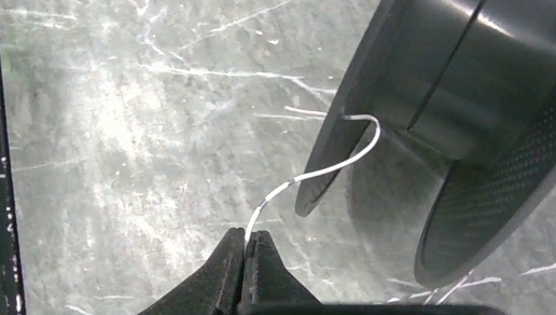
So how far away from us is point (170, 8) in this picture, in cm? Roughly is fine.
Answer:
~36 cm.
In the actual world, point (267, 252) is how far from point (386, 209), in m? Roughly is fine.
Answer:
~0.20 m.
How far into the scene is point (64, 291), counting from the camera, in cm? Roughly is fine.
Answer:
~32 cm.
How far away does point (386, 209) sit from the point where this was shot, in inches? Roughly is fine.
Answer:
~12 in.
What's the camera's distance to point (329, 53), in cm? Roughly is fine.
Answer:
~34 cm.
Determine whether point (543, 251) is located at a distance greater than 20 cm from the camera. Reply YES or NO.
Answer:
YES.
